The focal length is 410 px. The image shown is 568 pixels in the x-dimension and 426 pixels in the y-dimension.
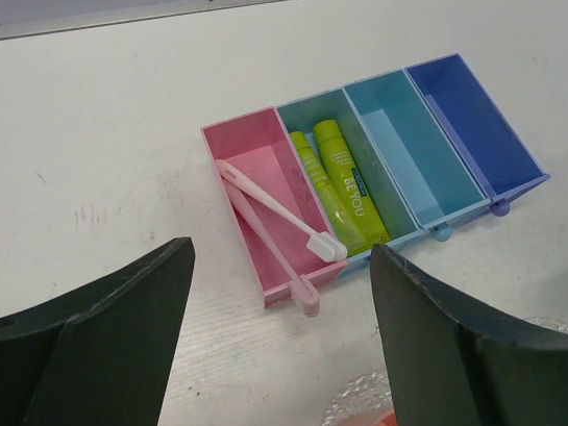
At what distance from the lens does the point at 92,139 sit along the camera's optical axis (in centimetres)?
44.4

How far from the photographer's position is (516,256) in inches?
17.12

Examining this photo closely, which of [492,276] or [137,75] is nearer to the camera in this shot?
[492,276]

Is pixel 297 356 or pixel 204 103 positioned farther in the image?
pixel 204 103

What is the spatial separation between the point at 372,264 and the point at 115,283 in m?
0.085

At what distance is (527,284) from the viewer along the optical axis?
1.393 feet

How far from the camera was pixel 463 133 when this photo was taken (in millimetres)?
474

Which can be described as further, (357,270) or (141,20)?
(141,20)

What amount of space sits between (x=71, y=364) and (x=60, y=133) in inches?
17.26

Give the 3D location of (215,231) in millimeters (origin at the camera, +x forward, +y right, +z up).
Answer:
(418, -69, -19)

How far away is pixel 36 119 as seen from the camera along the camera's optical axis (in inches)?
17.63

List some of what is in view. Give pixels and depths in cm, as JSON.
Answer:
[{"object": "pink bin", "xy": [261, 152], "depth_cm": 44.8}, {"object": "teal bin", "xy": [321, 110], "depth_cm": 42.5}]

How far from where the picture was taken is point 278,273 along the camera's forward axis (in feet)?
1.306

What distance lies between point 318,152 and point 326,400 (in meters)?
0.248

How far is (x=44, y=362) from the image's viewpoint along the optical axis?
2.55 inches

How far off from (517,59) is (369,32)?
0.207m

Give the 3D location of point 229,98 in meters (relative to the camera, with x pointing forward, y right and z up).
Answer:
(0.478, -0.063, 0.134)

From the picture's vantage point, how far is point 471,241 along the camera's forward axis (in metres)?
0.438
